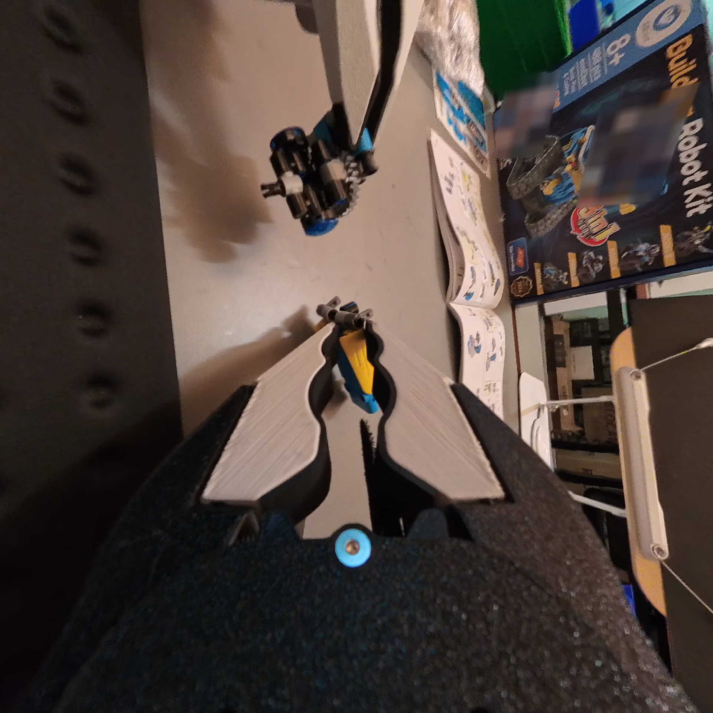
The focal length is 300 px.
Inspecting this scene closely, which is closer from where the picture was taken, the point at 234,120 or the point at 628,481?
the point at 234,120

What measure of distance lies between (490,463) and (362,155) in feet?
0.42

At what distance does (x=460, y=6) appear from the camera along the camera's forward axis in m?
0.28

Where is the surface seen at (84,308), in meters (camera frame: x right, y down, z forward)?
(-0.081, -0.014, 0.089)

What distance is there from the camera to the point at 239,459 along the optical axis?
71 mm

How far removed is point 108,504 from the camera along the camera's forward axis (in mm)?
89

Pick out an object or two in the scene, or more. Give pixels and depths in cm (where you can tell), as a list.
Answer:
- black assembly (316, 181): 12.8 cm
- kit box (602, 162)

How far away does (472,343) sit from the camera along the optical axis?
1.046 feet

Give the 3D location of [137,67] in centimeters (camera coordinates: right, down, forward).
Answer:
(-8.2, -10.8, 11.2)

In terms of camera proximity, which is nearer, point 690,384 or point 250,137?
point 250,137

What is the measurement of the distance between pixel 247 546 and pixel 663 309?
528mm

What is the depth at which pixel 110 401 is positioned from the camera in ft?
0.30

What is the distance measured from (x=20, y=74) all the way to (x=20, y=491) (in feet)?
0.37

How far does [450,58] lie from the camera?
305 mm

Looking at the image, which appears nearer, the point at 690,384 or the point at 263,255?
the point at 263,255

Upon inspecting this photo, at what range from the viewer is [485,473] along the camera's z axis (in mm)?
68

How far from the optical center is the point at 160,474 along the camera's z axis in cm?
6.8

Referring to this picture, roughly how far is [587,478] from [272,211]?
85.80 inches
